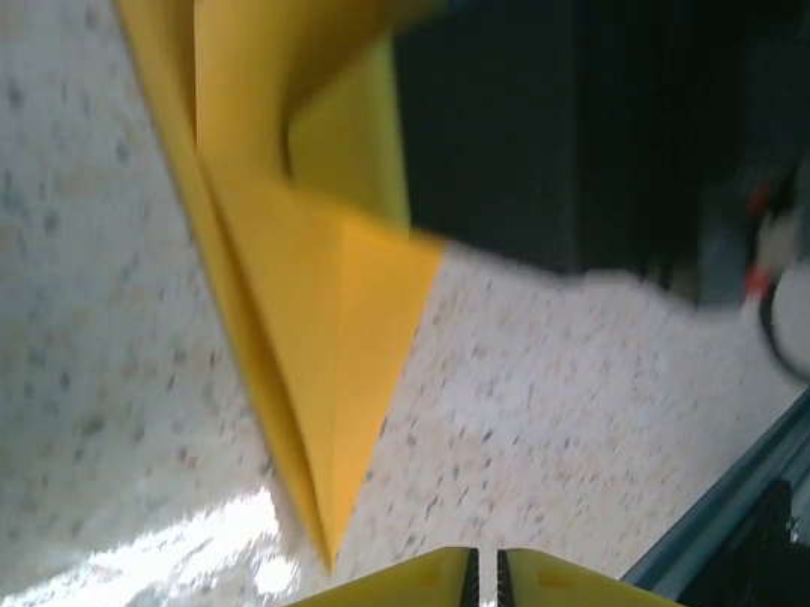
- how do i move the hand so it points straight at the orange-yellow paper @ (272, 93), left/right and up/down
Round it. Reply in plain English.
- Slide 5 cm left and 7 cm up.
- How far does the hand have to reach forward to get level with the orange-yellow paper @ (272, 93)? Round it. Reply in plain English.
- 8 cm in the pointing direction.
